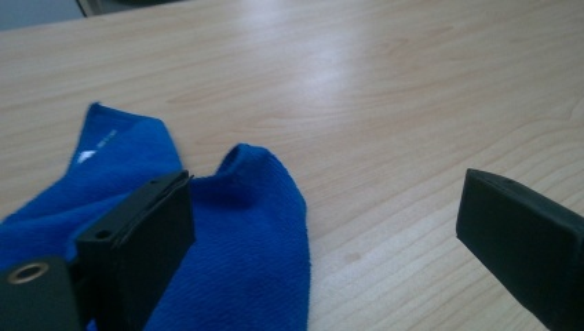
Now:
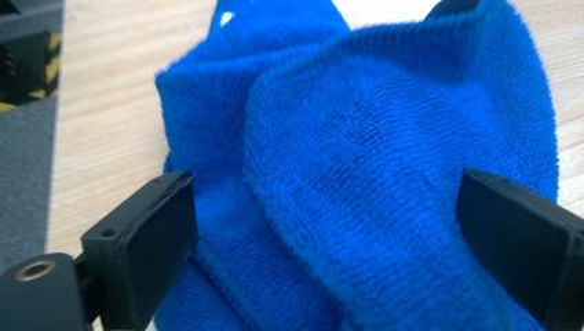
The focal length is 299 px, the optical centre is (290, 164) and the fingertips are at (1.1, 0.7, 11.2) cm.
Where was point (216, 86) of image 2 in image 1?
[40, 238]
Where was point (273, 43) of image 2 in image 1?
[106, 189]
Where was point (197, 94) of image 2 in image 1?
[21, 246]
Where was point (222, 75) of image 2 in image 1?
[45, 228]
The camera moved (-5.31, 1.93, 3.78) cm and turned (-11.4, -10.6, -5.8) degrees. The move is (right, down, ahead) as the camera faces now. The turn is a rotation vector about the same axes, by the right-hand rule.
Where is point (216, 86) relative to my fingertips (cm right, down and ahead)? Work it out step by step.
In image 1: (40, 238)
Lens distortion: small
With the camera's turn undone = (40, 238) rotated by (11.4, 10.6, 5.8) degrees = (123, 153)
Shift in x = 123 − 216 = -93 px
Pixels from centre = 123 − 290 = -167 px
Depth = (focal length × move right − pixels from centre × move ahead) ÷ shift = (299 × (-5.31) − (-167) × 3.78) ÷ (-93) = (-1587.69 − (-631.26)) ÷ (-93) = -956.43 ÷ (-93) = 10.3 cm
Right of the camera = (x − centre x) × depth ÷ focal length = (216 − 290) × 10.3 ÷ 299 = -2.5 cm
Down from the camera = (y − centre y) × depth ÷ focal length = (86 − 164) × 10.3 ÷ 299 = -2.7 cm
From the fingertips = (right, down, depth) − fingertips = (-2.5, -2.7, 10.3) − (1.1, 0.7, 11.2) = (-3.6, -3.4, -0.9) cm
Would the fingertips close on that exact spot? no
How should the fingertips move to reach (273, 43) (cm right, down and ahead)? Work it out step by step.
In image 1: (106, 189)
Lens distortion: small
With the camera's turn undone = (106, 189) rotated by (11.4, 10.6, 5.8) degrees = (175, 115)
Shift in x = 175 − 273 = -98 px
Pixels from centre = 175 − 290 = -115 px
Depth = (focal length × move right − pixels from centre × move ahead) ÷ shift = (299 × (-5.31) − (-115) × 3.78) ÷ (-98) = (-1587.69 − (-434.7)) ÷ (-98) = -1152.99 ÷ (-98) = 11.8 cm
Right of the camera = (x − centre x) × depth ÷ focal length = (273 − 290) × 11.8 ÷ 299 = -0.7 cm
Down from the camera = (y − centre y) × depth ÷ focal length = (43 − 164) × 11.8 ÷ 299 = -4.8 cm
From the fingertips = (right, down, depth) − fingertips = (-0.7, -4.8, 11.8) − (1.1, 0.7, 11.2) = (-1.8, -5.5, 0.6) cm
Would the fingertips close on that exact spot? no
